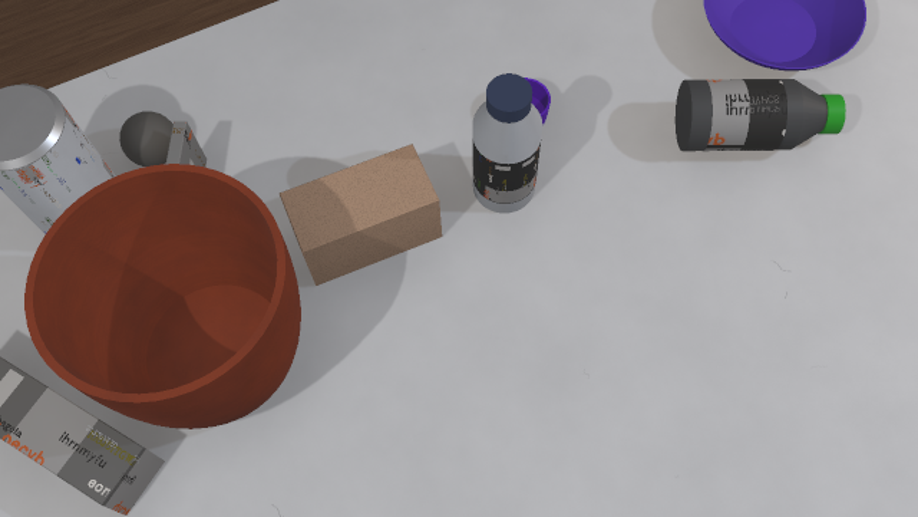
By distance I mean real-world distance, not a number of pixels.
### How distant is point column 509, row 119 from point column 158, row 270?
26.6 centimetres

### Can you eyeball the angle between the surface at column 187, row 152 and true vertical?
2°

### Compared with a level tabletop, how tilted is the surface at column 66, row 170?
90°

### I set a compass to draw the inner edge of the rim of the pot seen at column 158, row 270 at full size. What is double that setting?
14.0 centimetres

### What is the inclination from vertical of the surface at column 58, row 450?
90°

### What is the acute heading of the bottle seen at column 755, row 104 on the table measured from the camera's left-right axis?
0°

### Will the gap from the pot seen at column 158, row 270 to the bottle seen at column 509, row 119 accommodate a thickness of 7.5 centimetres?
yes

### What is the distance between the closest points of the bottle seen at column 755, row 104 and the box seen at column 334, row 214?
19.4 centimetres

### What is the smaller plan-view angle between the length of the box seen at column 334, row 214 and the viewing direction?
69°

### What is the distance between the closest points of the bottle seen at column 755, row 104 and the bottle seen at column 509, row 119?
11.4 centimetres

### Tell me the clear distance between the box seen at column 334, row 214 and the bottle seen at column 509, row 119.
3.7 centimetres

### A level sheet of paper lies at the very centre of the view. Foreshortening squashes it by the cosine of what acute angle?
25°

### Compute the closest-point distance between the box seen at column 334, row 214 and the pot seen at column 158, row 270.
1.3 centimetres

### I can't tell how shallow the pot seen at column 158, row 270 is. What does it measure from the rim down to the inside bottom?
12.9 centimetres

